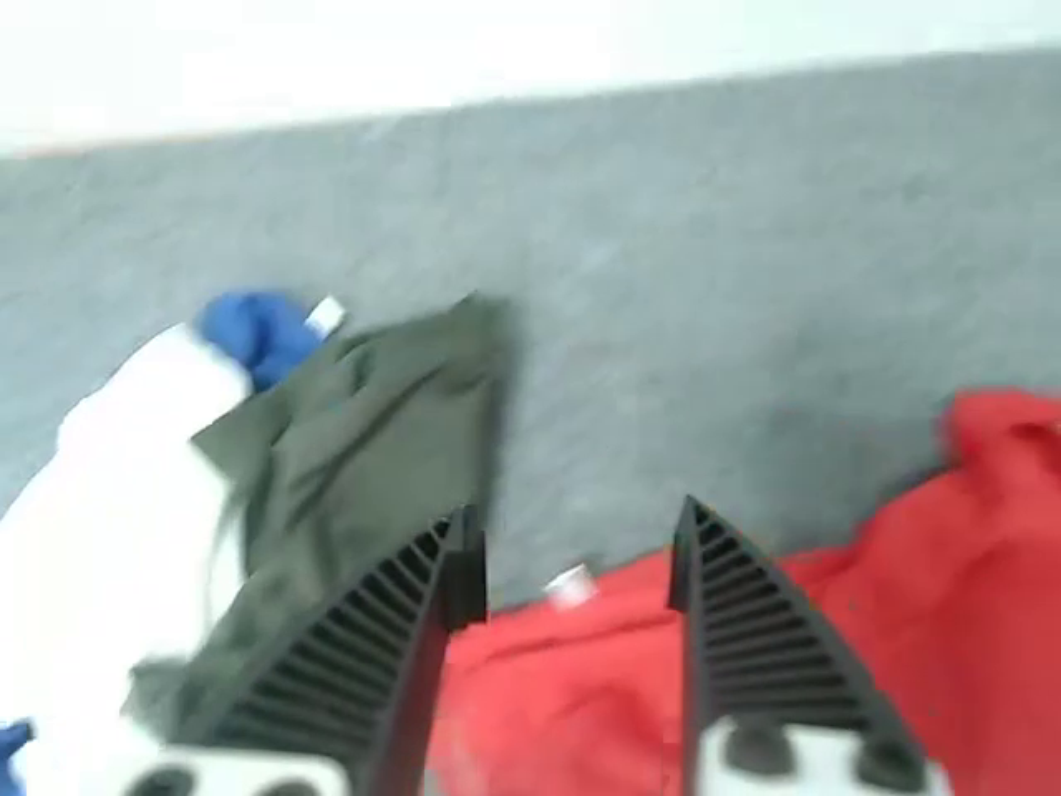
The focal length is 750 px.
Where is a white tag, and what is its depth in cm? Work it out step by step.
Position in the image: (569, 586)
Endpoints: (549, 599), (592, 578)
Size in the image = √((592 - 549)² + (599 - 578)²) = 48 px
Physical size ≈ 2.2 cm
Depth = focal length · physical size / size in the image = 750 · 2.2 / 48 = 34.4 cm
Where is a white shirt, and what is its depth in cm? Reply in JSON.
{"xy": [118, 498], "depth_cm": 34.8}
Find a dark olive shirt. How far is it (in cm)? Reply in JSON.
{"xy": [358, 448], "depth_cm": 34.1}
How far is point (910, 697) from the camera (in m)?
0.276
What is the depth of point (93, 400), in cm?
36.0
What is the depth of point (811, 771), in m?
0.073
